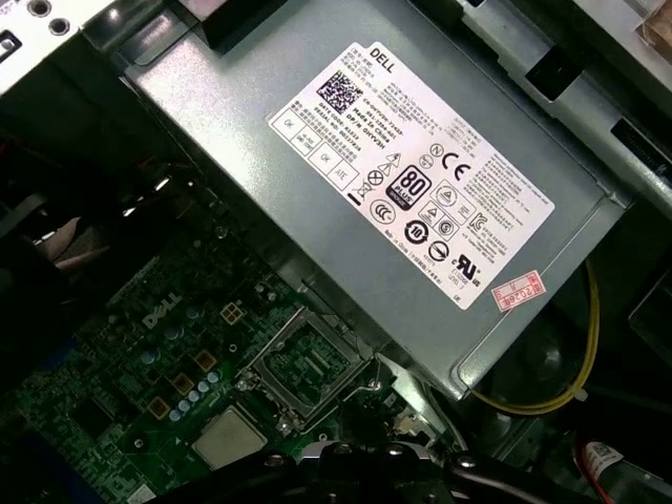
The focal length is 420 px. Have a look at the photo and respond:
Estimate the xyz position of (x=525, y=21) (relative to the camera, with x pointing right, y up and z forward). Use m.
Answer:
(0.054, 0.068, 0.118)

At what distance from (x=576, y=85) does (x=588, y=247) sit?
0.153ft

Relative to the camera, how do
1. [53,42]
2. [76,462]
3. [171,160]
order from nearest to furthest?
[53,42] → [171,160] → [76,462]

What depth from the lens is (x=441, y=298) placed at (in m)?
0.117

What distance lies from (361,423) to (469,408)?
0.158 meters

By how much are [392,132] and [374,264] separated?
1.54 inches

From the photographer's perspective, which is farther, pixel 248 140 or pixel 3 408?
pixel 3 408

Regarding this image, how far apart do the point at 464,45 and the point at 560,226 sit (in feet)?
0.203

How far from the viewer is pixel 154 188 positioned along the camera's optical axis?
220 mm

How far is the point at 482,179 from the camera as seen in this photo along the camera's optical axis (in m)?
0.122

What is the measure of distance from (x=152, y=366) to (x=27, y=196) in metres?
0.154

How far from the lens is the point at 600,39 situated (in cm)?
11.1

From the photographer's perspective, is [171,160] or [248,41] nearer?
[248,41]

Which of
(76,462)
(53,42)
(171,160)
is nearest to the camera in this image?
(53,42)

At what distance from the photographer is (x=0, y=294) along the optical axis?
136 millimetres

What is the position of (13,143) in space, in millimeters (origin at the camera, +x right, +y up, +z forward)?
(-99, 35, 126)

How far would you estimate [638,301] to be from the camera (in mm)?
124

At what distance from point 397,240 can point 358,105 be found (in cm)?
4.2

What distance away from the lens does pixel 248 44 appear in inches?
4.80

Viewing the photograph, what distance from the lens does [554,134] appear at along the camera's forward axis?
0.125 m

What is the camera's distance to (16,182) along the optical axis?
0.378ft

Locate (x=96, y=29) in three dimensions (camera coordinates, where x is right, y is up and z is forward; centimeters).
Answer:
(-6.8, 6.4, 11.5)

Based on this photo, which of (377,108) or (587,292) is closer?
(377,108)
